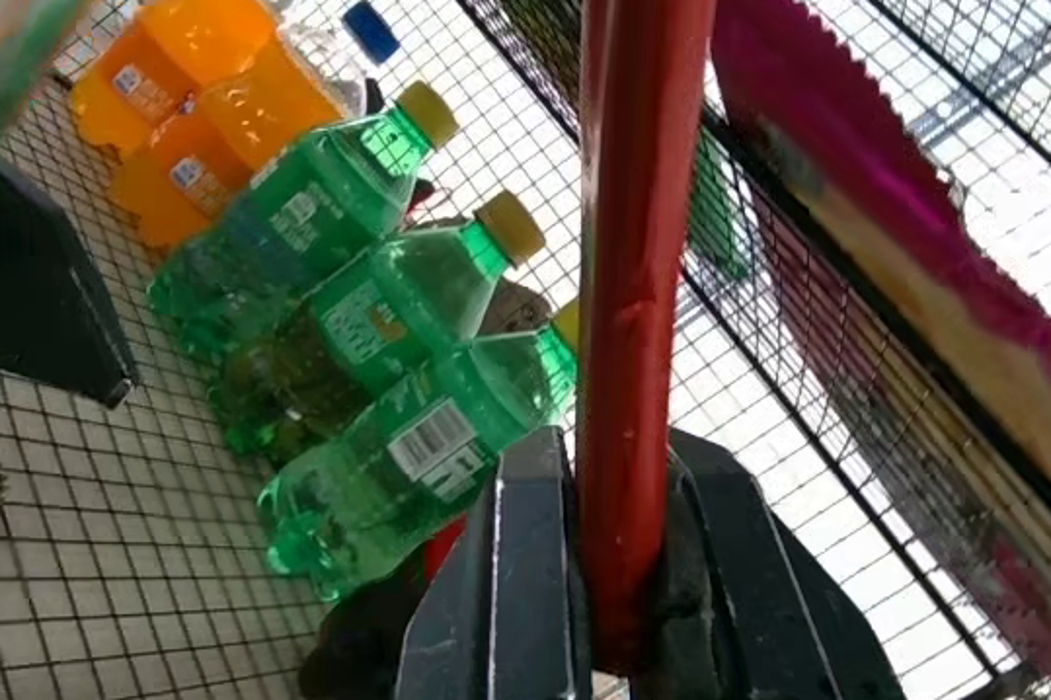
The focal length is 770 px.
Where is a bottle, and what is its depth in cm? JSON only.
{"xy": [330, 195], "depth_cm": 33.5}
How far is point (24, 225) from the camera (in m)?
0.122
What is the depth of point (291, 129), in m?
0.380
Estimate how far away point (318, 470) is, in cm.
31.9
